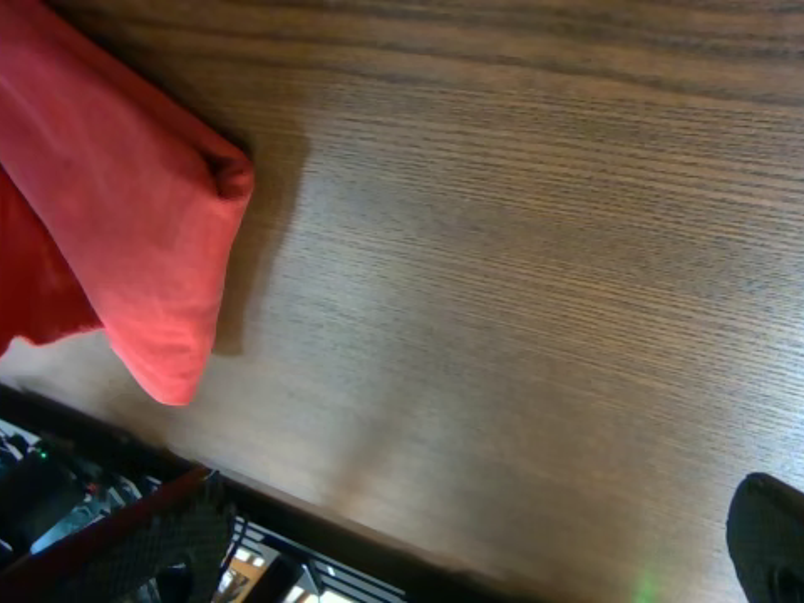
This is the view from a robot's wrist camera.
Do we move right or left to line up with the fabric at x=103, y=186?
left

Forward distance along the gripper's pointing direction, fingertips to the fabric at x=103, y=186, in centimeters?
15 cm

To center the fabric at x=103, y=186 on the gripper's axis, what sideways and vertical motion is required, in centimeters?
left: 16 cm / up: 2 cm

